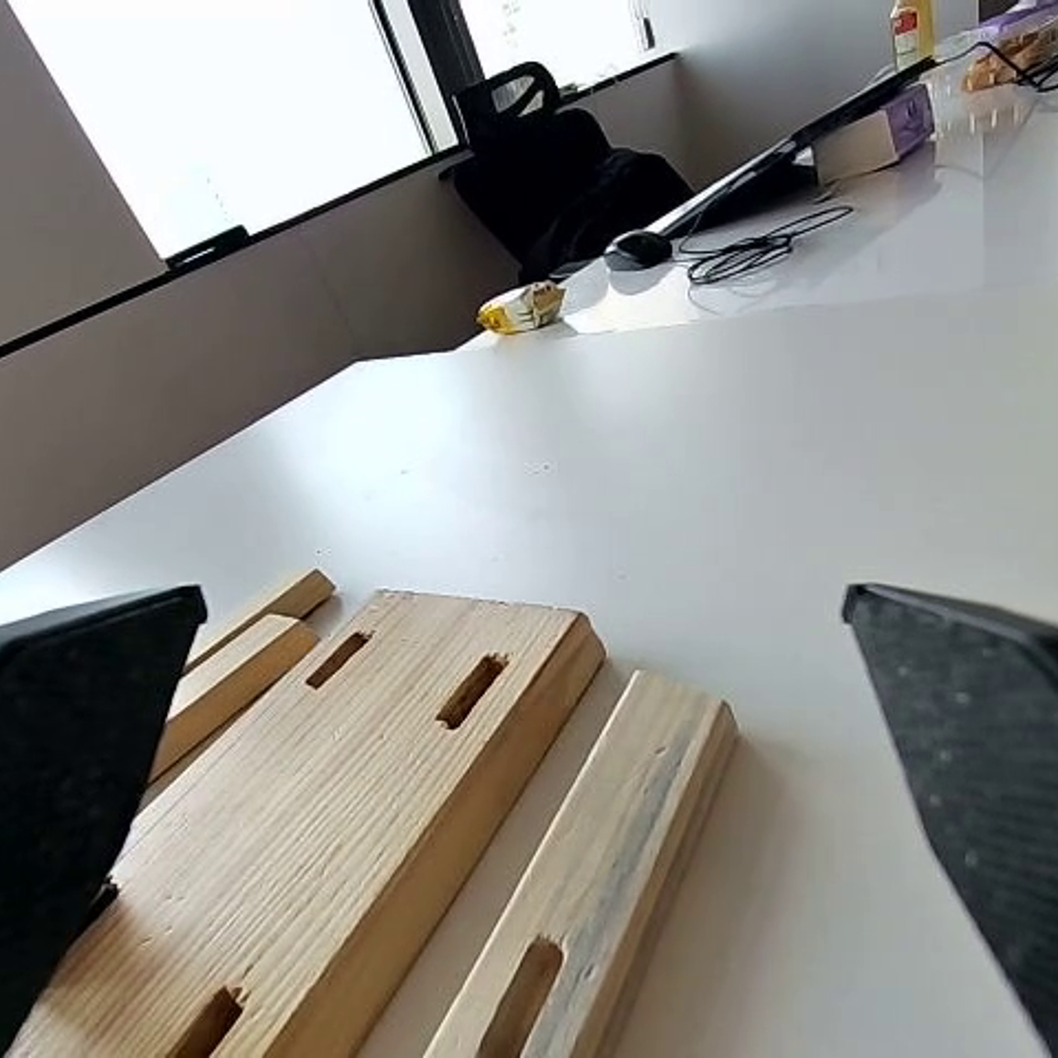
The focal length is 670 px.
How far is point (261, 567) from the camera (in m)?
0.496
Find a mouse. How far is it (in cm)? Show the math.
Position in the image: (635, 252)
Opposite edges: (607, 250), (673, 250)
Span in the image = 673 − 607 = 66 px
True span ≈ 8.6 cm
Distance from the camera = focal length × true span / span in the image = 670 × 8.6 / 66 = 87.3 cm
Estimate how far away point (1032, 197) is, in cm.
53.5
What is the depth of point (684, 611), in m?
0.288
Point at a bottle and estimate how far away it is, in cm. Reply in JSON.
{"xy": [915, 38], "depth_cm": 116.1}
